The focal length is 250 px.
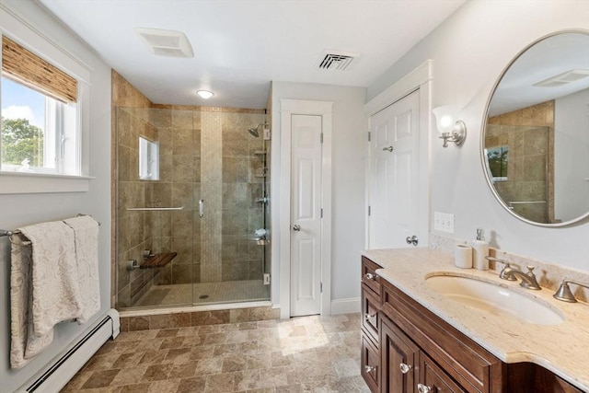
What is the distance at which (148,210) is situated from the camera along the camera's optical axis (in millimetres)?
2926

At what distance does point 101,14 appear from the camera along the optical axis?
1571mm

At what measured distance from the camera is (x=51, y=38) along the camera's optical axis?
1597 mm

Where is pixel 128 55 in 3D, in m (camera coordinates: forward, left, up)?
(2.06, 1.37, 1.16)

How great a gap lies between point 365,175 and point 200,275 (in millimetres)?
2315

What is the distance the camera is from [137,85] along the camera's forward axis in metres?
2.67

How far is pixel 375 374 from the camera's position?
4.85ft

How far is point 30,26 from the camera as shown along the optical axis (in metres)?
1.44

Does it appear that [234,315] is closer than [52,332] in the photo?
No

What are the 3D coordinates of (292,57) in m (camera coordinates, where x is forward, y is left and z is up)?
(2.08, 0.02, 1.16)

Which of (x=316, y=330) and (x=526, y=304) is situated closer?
(x=526, y=304)

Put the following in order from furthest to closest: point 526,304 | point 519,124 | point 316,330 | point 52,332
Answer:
point 316,330, point 52,332, point 519,124, point 526,304

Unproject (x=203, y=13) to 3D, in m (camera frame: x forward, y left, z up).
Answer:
(1.57, 0.57, 1.15)

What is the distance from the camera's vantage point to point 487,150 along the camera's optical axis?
4.34 feet

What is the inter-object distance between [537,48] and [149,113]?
10.6 ft

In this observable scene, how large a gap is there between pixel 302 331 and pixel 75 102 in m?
2.66

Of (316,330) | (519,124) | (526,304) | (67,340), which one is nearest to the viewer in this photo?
(526,304)

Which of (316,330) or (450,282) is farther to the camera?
(316,330)

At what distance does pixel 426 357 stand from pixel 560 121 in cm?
110

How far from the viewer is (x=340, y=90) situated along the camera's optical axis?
2637 millimetres

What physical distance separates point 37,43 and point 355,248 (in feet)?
9.60

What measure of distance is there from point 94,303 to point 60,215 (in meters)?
0.66

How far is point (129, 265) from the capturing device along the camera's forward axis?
8.49 ft
